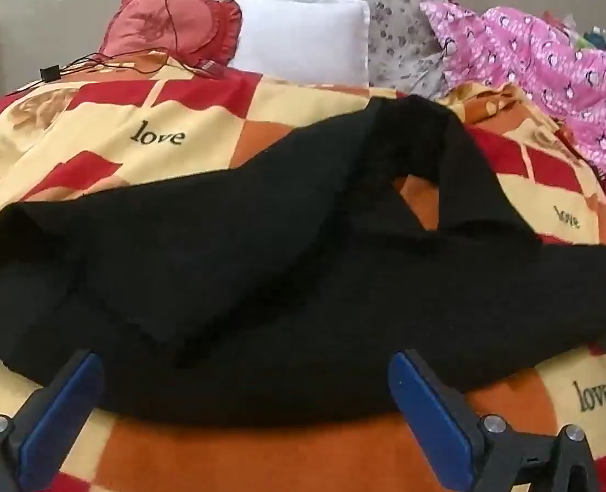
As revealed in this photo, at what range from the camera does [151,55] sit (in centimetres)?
68.6

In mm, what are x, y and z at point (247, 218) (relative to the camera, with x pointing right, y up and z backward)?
(-32, 16, -191)

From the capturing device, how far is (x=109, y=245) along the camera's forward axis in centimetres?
15.6

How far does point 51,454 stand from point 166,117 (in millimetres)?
316

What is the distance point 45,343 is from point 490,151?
47.0 centimetres

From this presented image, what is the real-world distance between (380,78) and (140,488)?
41.18 inches

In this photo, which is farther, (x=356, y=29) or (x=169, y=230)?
(x=356, y=29)

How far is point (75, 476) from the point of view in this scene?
8.9 centimetres

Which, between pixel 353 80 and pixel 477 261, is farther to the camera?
pixel 353 80

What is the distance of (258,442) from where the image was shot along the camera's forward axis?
122mm

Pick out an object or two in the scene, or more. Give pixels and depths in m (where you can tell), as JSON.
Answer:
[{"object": "white pillow", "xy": [301, 37], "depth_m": 0.755}, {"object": "pink penguin quilt", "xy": [593, 113]}, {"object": "red cushion", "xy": [169, 26], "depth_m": 0.713}]

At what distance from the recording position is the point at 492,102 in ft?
2.31

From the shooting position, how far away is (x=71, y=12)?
937 millimetres

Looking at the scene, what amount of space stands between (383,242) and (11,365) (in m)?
0.22

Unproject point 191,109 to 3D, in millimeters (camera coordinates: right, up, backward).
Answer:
(-110, 142, -315)

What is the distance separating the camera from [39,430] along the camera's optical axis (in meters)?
0.05

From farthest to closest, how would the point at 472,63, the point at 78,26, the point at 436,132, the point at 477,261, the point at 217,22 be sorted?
the point at 78,26
the point at 472,63
the point at 217,22
the point at 436,132
the point at 477,261

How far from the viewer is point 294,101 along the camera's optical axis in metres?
0.35
